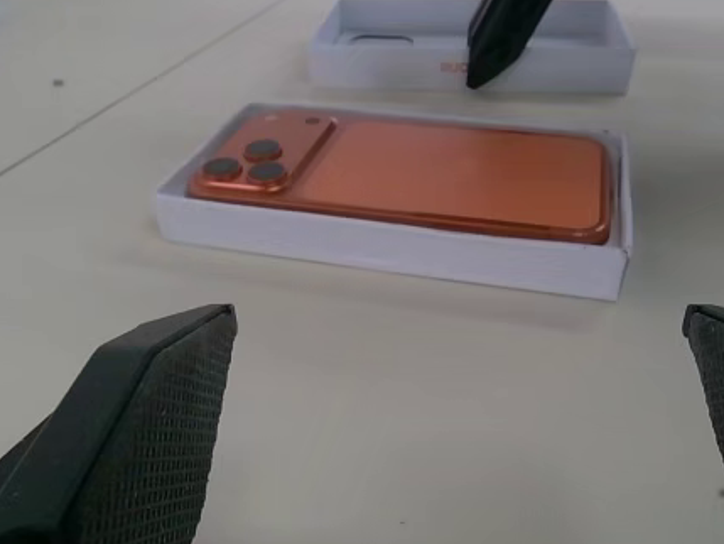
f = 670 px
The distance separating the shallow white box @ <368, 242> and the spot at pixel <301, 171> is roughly 0.04 metres.
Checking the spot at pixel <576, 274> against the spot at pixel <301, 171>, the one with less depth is the spot at pixel <576, 274>.
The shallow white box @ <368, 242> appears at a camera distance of 0.23 metres.
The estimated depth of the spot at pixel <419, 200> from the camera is 0.24 metres.
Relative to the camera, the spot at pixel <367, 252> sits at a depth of 0.24 metres.
